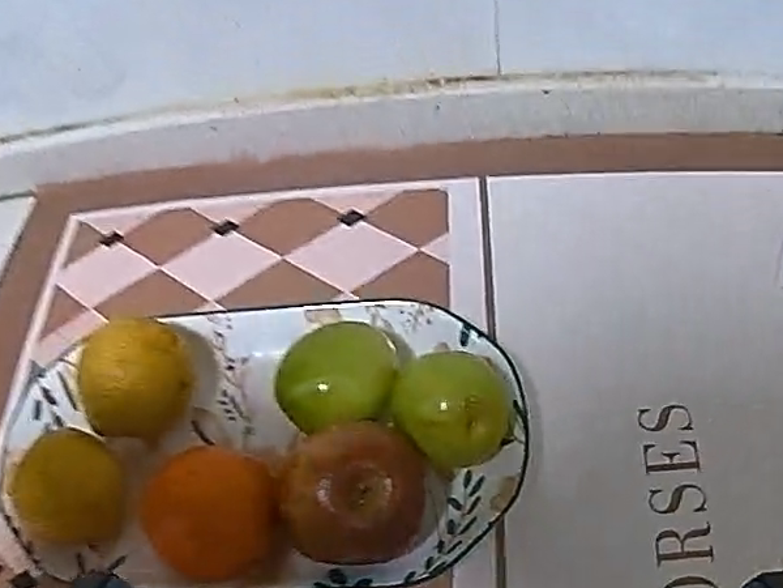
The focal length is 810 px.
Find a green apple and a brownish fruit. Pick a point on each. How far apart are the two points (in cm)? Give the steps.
Green apple: pixel (448, 404), depth ≈ 34.4 cm
Brownish fruit: pixel (354, 481), depth ≈ 31.9 cm
Offset in the image plane ≈ 4.8 cm
Depth offset = 34.4 − 31.9 = 2.5 cm
Straight-line distance = √(offset in the image plane² + depth offset²) = √(4.8² + 2.5²) = 5.4 cm
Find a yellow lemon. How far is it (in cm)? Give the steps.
Location: (128, 369)
Edge pixels: (134, 318), (134, 437)
Apparent size = 437 − 318 = 119 px
True size ≈ 5.8 cm
Distance = focal length × true size / apparent size = 810 × 5.8 / 119 = 39.5 cm
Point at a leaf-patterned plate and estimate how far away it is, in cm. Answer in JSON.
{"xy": [238, 350], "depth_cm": 42.4}
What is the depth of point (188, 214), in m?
0.507
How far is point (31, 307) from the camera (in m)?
0.476
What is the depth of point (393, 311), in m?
0.417
